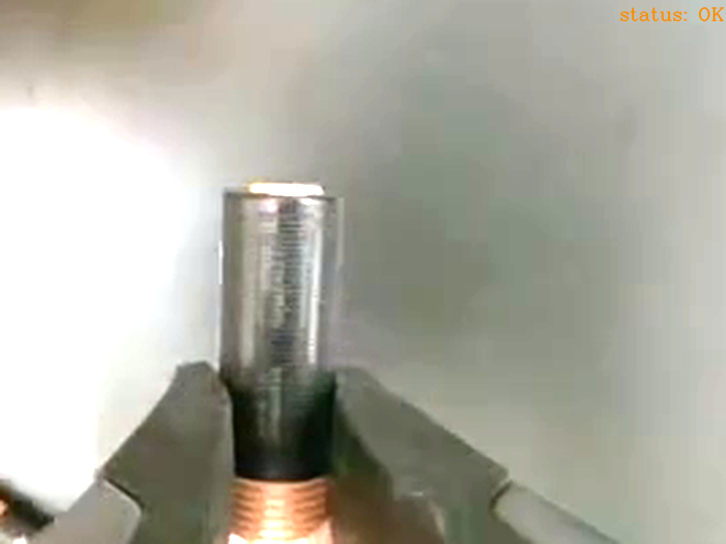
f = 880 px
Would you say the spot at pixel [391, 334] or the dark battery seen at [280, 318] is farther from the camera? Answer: The spot at pixel [391, 334].
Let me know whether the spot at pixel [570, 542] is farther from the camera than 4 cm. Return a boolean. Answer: True
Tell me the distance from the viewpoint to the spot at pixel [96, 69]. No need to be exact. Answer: 16 cm.
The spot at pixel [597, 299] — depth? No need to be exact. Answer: 17 cm.
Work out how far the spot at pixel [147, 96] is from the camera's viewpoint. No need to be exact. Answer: 16 cm.
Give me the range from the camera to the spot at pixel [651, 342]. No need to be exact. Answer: 17 cm.
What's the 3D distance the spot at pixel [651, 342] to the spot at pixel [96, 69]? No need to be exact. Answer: 11 cm.
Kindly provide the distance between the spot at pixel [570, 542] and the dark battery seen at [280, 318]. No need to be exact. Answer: 4 cm.
